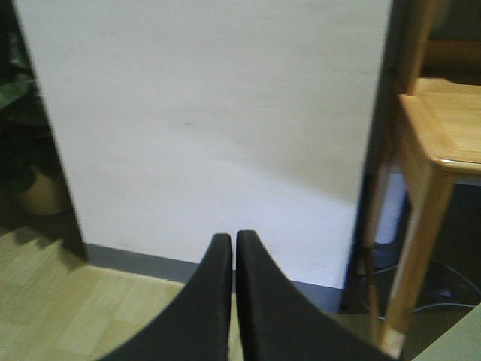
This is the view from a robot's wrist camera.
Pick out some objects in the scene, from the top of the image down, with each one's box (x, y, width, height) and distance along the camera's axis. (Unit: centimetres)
white panel: [16, 0, 373, 288]; 99.1 cm
green potted plant: [0, 9, 70, 205]; 140.9 cm
wooden stool: [380, 78, 101, 279]; 62.9 cm

